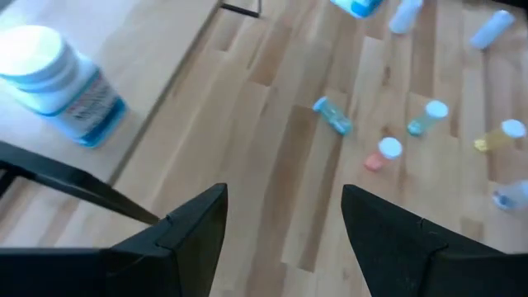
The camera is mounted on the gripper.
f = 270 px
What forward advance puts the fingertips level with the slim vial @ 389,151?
Around 21.9 centimetres to go.

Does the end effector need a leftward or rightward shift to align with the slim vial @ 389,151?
Right!

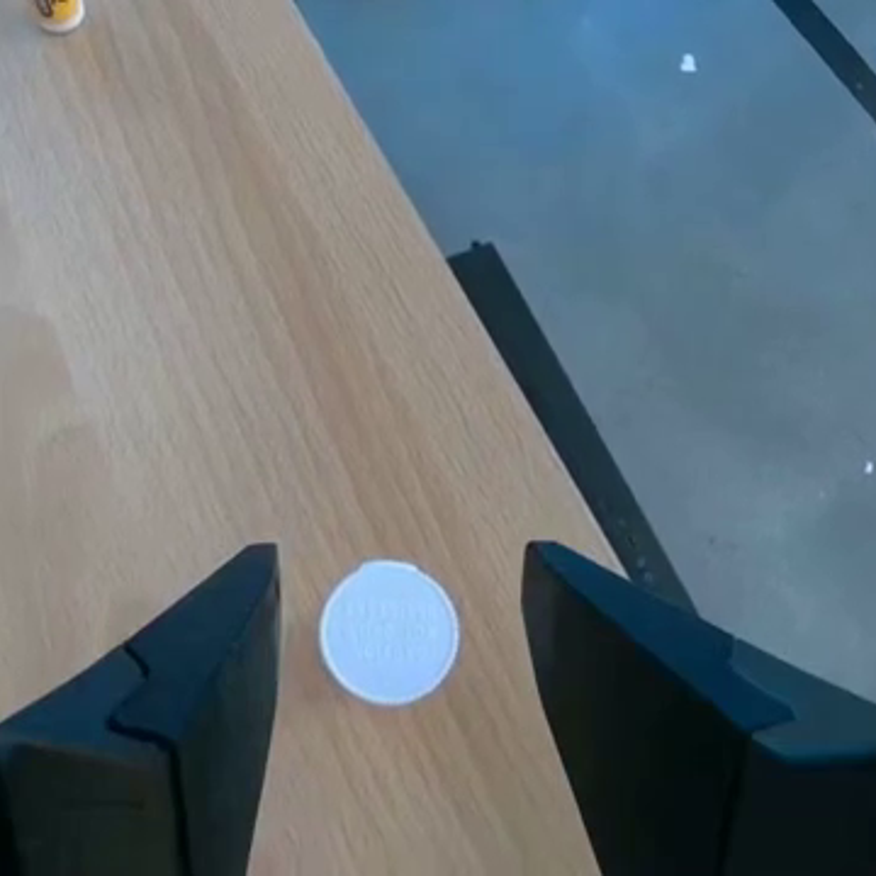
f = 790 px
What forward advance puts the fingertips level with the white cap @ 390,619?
Around 3.0 centimetres to go.

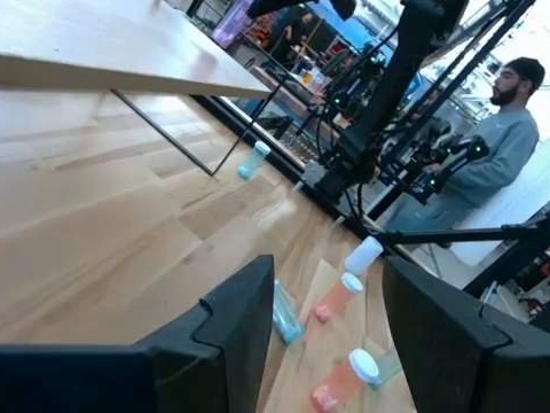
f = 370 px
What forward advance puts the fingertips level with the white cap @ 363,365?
Around 14.5 centimetres to go.

